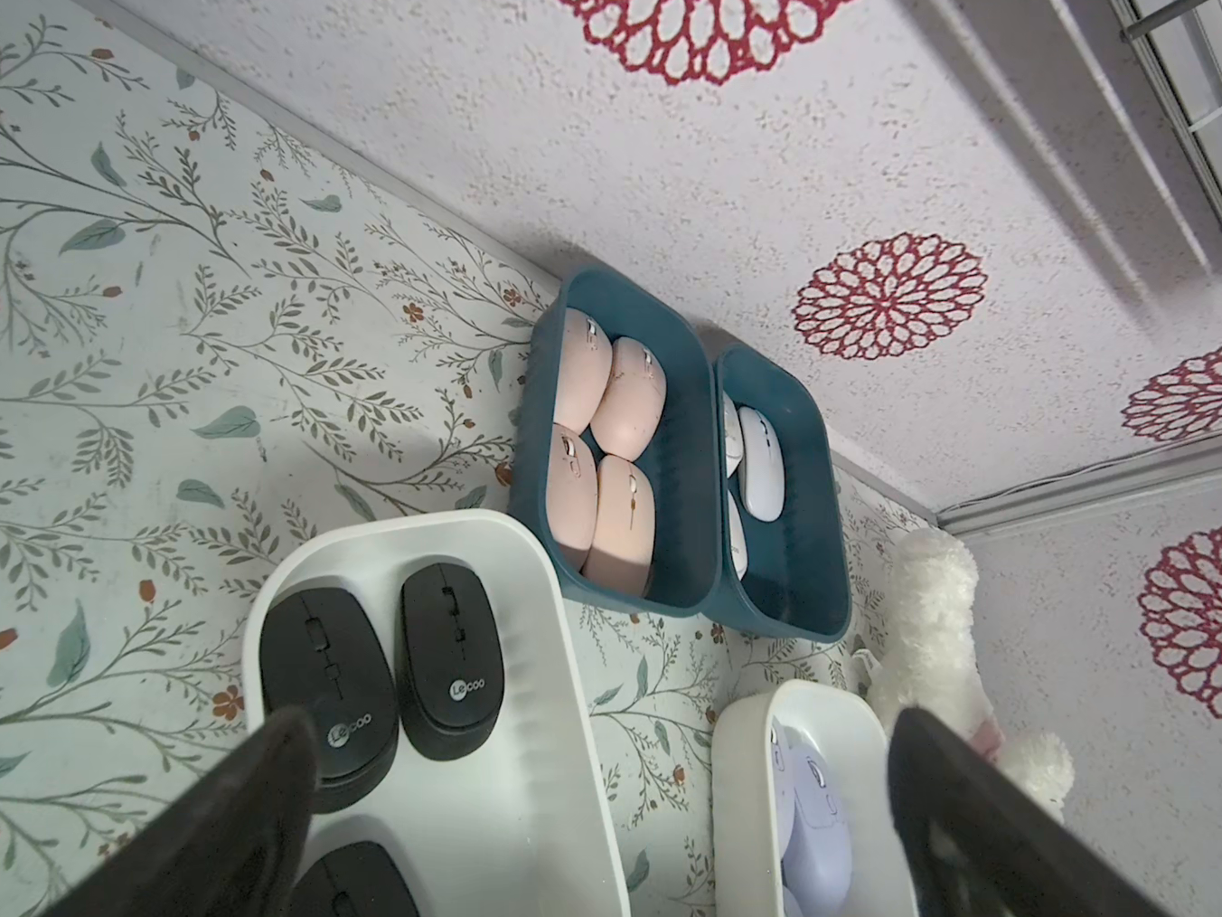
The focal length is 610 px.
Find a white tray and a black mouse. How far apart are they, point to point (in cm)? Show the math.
White tray: at (493, 824), depth ≈ 34.2 cm
Black mouse: at (451, 647), depth ≈ 33.9 cm
Difference in the image plane ≈ 9.8 cm
Depth difference = 34.2 − 33.9 = 0.3 cm
Straight-line distance = √(difference in the image plane² + depth difference²) = √(9.8² + 0.3²) = 9.8 cm
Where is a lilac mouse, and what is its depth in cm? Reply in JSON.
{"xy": [819, 855], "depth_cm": 44.7}
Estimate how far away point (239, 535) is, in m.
0.319
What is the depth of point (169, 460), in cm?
31.2
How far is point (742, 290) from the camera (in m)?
0.589
